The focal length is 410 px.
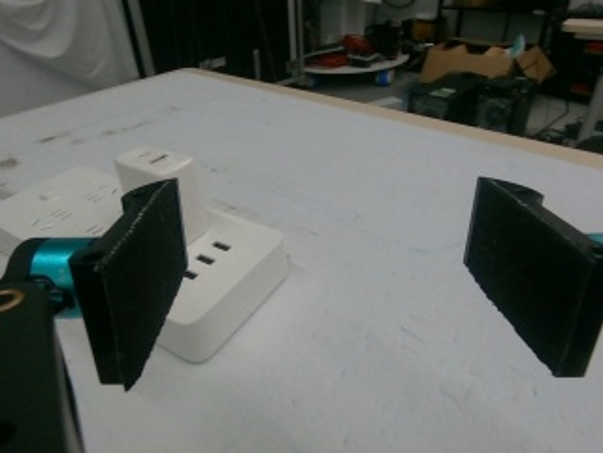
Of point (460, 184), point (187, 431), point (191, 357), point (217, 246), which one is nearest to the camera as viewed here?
point (187, 431)

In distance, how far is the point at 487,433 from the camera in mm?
174

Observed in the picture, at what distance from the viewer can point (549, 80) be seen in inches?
96.00

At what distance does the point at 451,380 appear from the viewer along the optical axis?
19.6 centimetres

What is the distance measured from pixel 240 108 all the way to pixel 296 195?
0.246m

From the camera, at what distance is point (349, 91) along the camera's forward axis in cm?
291.5

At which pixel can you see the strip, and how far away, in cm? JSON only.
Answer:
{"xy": [228, 278], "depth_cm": 21.7}

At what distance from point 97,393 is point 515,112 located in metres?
1.761

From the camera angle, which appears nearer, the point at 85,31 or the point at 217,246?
the point at 217,246

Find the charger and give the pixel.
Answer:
(172,170)

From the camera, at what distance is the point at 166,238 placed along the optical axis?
0.326 ft

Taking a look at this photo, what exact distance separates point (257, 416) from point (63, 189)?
23.4 cm

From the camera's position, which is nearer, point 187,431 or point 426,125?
point 187,431

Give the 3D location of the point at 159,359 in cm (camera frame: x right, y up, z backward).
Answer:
(-7.4, -6.9, -21.2)

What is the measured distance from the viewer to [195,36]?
4.208 ft

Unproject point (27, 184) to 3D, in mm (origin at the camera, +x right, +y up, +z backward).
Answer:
(-265, 41, -387)

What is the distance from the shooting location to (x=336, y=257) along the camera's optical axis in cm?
27.4

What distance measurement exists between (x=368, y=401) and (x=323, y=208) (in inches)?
6.54

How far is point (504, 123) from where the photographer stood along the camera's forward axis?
60.80 inches
